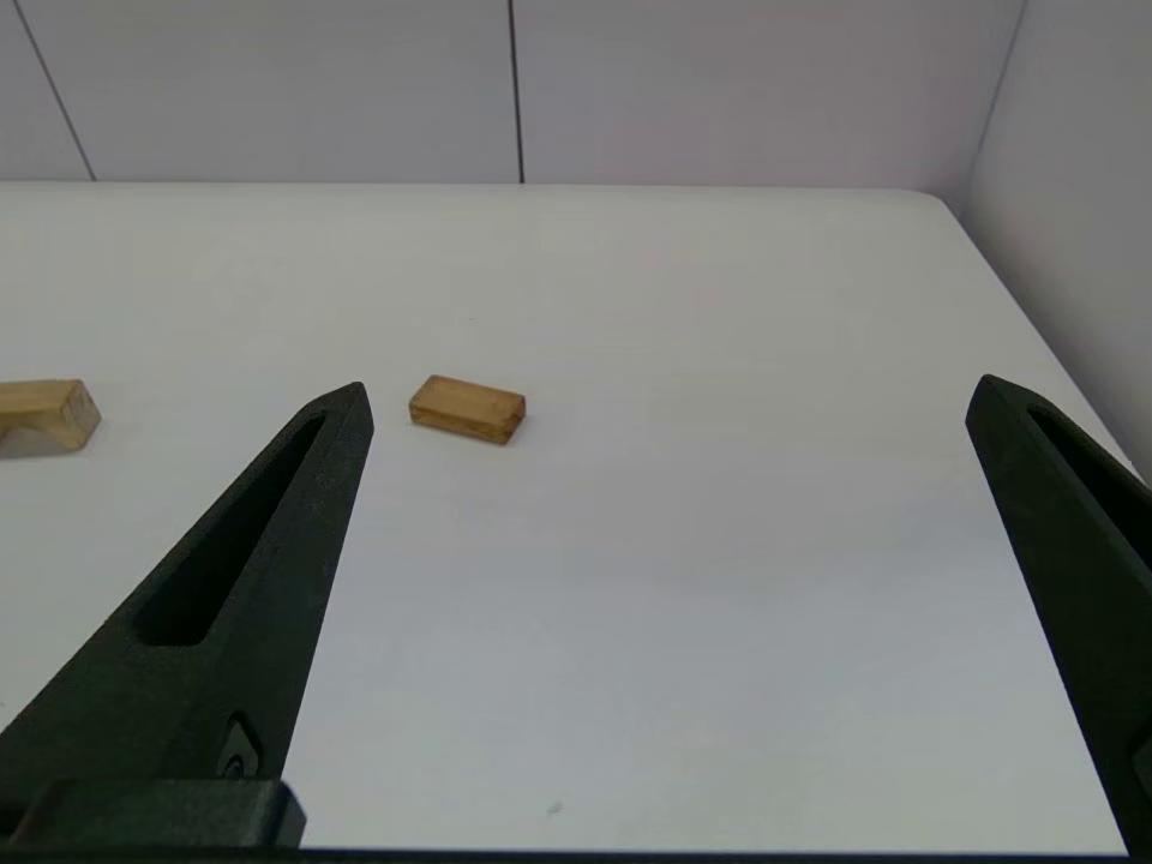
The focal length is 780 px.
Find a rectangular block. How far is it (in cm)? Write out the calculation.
Pixel: (467, 407)
Edges: (415, 396), (521, 422)
Size in the image = sqrt((521 - 415)**2 + (422 - 396)**2) = 109 px
Physical size ~ 5.9 cm
Depth = focal length * physical size / size in the image = 780 * 5.9 / 109 = 42.2 cm
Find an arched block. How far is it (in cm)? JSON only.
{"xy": [19, 414], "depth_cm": 38.2}
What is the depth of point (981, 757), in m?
0.269
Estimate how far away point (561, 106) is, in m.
0.614
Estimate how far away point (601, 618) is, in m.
0.317
